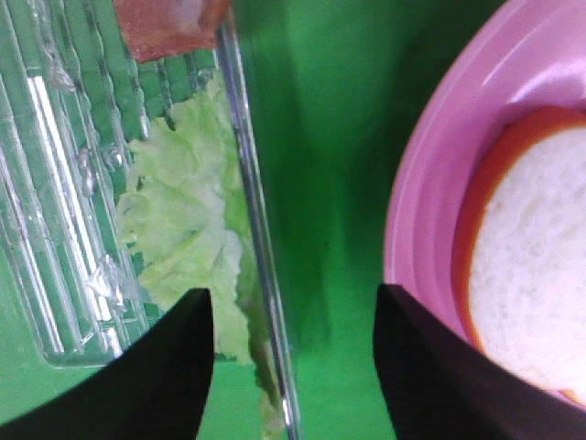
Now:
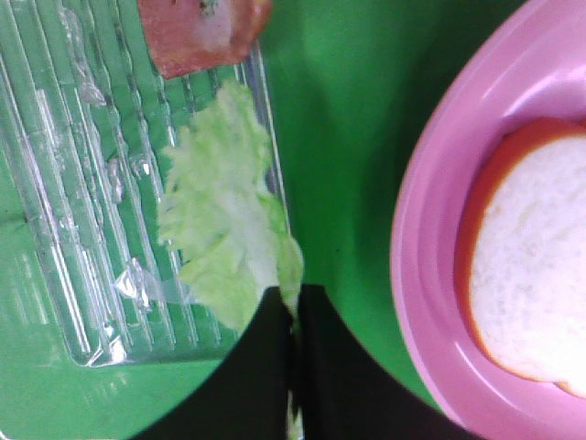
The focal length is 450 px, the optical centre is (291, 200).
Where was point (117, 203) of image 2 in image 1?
[88, 196]
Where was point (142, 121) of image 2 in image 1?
[114, 108]
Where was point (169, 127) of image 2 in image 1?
[143, 115]
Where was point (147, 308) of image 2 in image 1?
[122, 308]
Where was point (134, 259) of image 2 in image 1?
[107, 256]
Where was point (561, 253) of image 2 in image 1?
[567, 253]
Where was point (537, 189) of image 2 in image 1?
[541, 183]
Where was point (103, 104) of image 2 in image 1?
[73, 90]
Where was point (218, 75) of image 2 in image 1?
[196, 60]
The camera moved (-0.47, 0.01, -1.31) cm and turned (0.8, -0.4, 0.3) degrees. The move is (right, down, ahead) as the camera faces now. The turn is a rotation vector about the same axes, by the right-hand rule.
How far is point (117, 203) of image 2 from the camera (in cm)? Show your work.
Same point in image 1: (88, 196)
Lens distortion: small
Without the rotation = (88, 196) rotated by (-0.8, 0.4, -0.3) degrees = (92, 203)
Shift in x = 92 - 117 = -25 px
Pixels from centre = 92 - 291 = -199 px
Depth = (focal length * move right - pixels from centre * move ahead) / shift = (450 * (-0.47) - (-199) * (-1.31)) / (-25) = (-211.5 - 260.69) / (-25) = -472.19 / (-25) = 18.9 cm
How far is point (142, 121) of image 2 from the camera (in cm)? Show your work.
Same point in image 1: (114, 108)
Lens distortion: small
Without the rotation = (114, 108) rotated by (-0.8, 0.4, -0.3) degrees = (118, 116)
Shift in x = 118 - 142 = -24 px
Pixels from centre = 118 - 291 = -173 px
Depth = (focal length * move right - pixels from centre * move ahead) / shift = (450 * (-0.47) - (-173) * (-1.31)) / (-24) = (-211.5 - 226.63) / (-24) = -438.13 / (-24) = 18.3 cm
